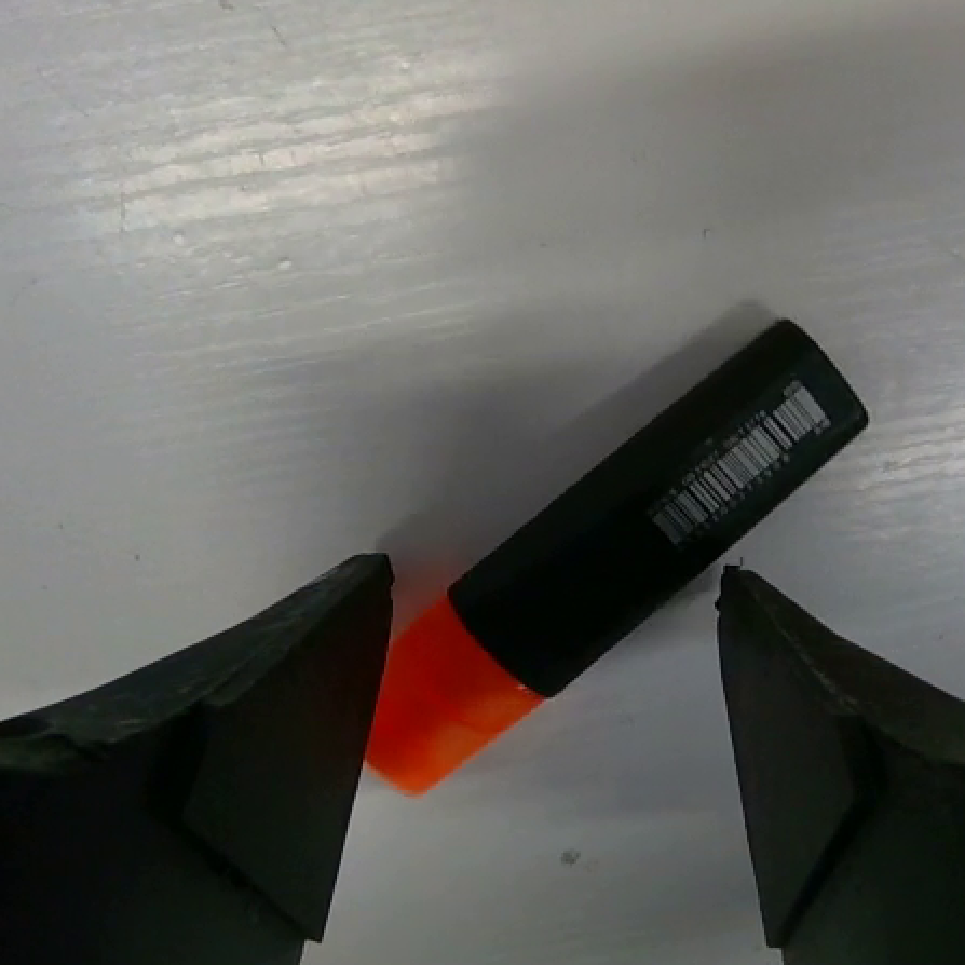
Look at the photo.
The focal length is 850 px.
State whether the orange cap at (445, 700) appears left or right of the gripper.

Left

Report fingertip-to-orange-capped black marker at (681, 491) range. In inches, please. Roughly is fine.

1 inch

